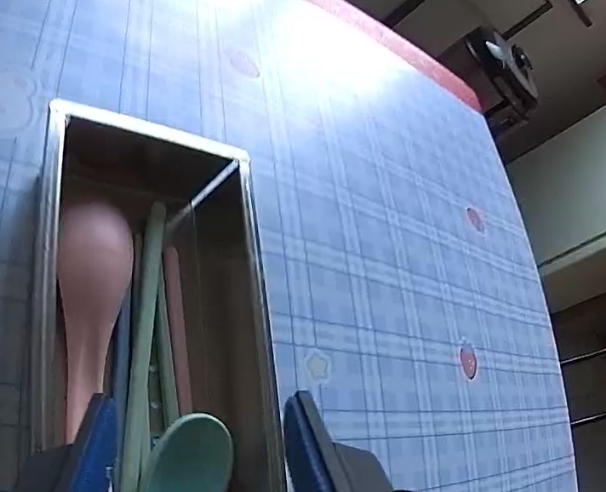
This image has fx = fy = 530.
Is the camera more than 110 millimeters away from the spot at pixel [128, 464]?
Yes
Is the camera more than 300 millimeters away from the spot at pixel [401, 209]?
Yes
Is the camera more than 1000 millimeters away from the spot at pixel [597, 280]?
Yes
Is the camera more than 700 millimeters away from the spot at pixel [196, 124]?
No
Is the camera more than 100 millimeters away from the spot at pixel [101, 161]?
Yes
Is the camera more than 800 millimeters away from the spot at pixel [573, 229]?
Yes
